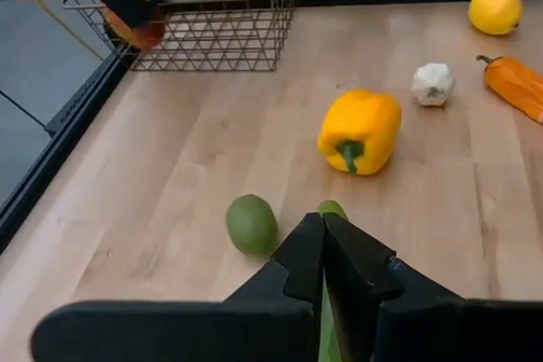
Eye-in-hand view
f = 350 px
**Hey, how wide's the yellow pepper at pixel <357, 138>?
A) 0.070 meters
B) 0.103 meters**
A)

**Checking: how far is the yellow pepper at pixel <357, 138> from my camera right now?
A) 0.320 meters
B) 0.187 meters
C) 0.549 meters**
A)

